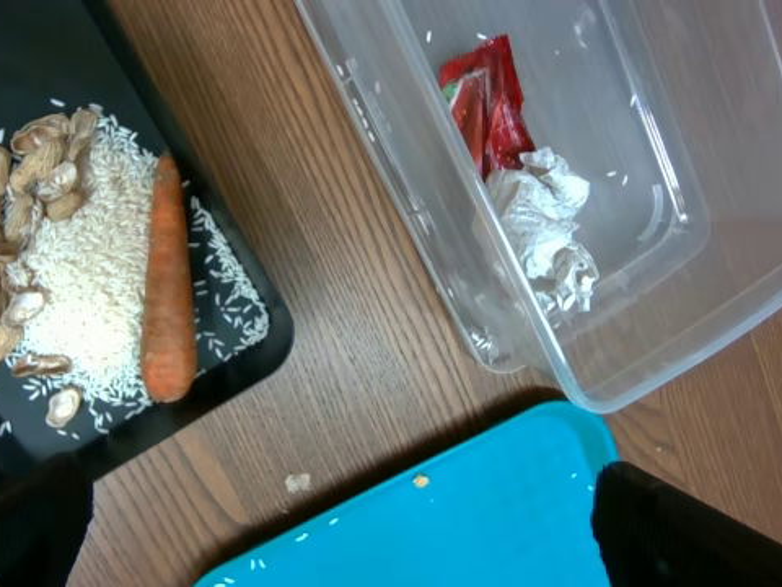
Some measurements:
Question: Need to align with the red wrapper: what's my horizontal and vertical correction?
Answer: Right 2.9 in, then up 2.1 in.

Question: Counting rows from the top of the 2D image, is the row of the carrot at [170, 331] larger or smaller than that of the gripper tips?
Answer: Smaller.

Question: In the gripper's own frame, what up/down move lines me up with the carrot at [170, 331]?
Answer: Down 2.4 in.

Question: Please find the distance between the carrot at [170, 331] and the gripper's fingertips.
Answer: 7.5 in.

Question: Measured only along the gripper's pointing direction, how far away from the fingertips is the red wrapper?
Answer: 9.6 in.

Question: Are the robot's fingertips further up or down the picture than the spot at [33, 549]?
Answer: Up.

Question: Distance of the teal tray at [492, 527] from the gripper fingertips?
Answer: 12.0 in.

